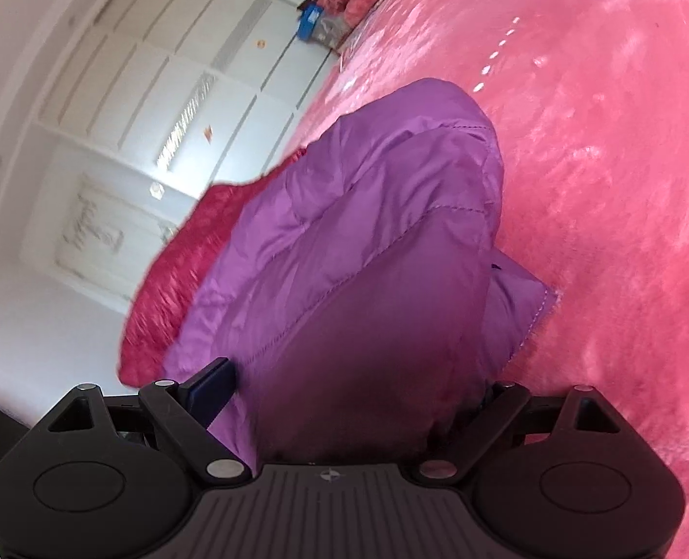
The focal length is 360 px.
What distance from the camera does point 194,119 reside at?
203.3 centimetres

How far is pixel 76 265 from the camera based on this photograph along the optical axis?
7.336 ft

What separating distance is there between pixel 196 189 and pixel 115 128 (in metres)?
0.776

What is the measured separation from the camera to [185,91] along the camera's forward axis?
1968 millimetres

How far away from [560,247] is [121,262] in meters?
2.871

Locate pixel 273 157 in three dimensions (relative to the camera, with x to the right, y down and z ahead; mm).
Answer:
(-467, -803, 2221)

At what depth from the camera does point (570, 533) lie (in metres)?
0.037

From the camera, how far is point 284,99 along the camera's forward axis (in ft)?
7.031

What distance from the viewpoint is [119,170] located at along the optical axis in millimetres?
2136

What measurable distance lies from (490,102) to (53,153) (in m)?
2.935

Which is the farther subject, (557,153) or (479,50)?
(479,50)

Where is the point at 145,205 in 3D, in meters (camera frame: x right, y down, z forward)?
(-1.470, -0.550, 2.309)

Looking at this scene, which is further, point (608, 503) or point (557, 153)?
point (557, 153)

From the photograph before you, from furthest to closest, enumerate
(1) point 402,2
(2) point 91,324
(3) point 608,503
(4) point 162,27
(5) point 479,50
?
1. (2) point 91,324
2. (4) point 162,27
3. (1) point 402,2
4. (5) point 479,50
5. (3) point 608,503

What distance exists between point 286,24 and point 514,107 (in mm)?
2510

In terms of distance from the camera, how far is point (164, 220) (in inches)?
93.71

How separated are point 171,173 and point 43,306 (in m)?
1.655

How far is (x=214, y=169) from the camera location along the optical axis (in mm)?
2153

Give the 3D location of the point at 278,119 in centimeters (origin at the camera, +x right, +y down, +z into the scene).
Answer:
(-43.7, -105.4, 216.6)

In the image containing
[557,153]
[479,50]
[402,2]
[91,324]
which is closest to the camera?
[557,153]

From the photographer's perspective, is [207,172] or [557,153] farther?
[207,172]

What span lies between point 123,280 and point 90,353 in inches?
29.50

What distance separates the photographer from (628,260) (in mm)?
98
